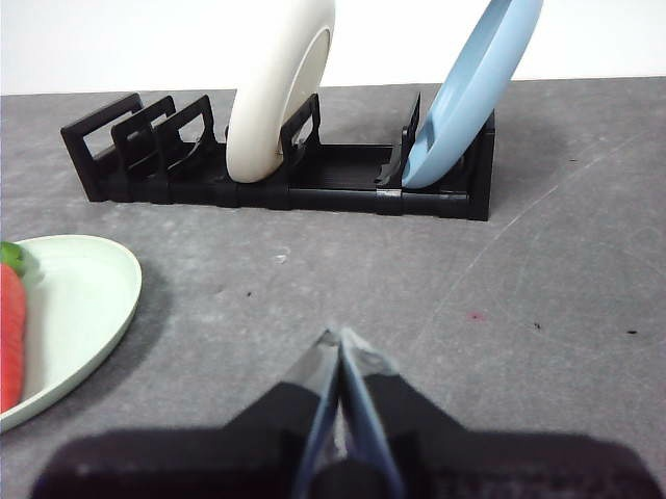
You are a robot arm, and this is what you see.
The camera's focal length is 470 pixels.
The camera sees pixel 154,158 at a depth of 20 in.
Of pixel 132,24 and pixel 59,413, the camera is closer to pixel 59,413.
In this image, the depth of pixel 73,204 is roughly 19 in.
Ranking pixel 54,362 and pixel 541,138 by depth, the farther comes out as pixel 541,138.
